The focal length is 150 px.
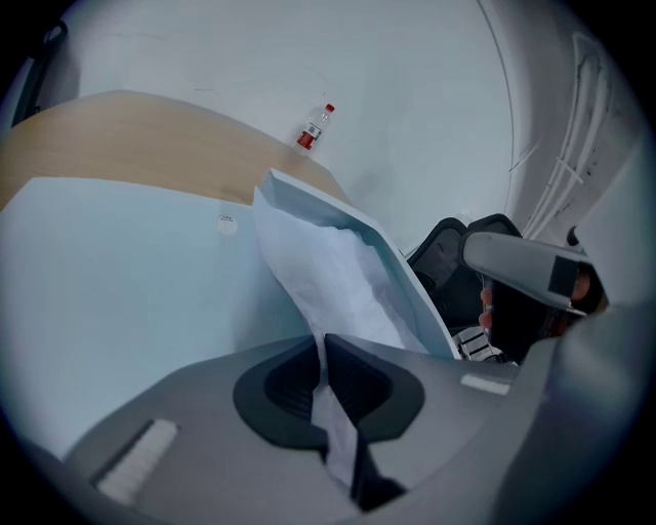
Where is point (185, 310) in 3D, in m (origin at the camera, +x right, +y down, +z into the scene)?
(-0.094, 0.033, 0.079)

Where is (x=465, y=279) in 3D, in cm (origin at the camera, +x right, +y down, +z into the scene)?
(61.0, 8.4, 53.4)

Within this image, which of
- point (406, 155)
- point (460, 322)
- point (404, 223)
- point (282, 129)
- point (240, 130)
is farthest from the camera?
point (404, 223)

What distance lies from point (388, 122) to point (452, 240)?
61.0 cm

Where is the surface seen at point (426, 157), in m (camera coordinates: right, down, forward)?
(0.614, -0.623, 0.735)

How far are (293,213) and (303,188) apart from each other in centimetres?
2.9

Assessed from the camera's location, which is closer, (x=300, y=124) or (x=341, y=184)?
(x=300, y=124)

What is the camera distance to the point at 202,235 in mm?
117

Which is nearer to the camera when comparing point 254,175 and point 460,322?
point 254,175

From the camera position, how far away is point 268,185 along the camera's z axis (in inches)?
6.01

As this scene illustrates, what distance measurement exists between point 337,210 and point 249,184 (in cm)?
15.4

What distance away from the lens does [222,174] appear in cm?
18.8

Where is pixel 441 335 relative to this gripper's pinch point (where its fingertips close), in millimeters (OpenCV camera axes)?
(152, 51, 61)

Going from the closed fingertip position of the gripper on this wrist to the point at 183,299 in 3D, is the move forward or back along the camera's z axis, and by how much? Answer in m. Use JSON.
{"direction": "back", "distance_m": 0.028}

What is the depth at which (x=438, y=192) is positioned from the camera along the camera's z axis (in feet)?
3.263

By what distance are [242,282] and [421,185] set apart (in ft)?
3.955

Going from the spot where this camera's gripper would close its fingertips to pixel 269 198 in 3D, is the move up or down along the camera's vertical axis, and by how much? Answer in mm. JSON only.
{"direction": "up", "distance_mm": 121}

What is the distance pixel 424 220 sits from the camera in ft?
4.076

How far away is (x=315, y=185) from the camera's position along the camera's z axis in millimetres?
412

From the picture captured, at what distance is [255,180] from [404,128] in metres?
0.811

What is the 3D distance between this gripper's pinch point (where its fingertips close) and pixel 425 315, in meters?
0.140

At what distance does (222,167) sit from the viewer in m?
0.198

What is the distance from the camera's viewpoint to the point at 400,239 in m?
1.362

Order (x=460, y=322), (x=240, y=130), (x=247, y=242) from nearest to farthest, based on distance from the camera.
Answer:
(x=247, y=242), (x=240, y=130), (x=460, y=322)

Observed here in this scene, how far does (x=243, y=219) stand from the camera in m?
0.159

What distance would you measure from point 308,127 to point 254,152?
325mm

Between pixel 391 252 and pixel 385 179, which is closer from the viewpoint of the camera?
pixel 391 252
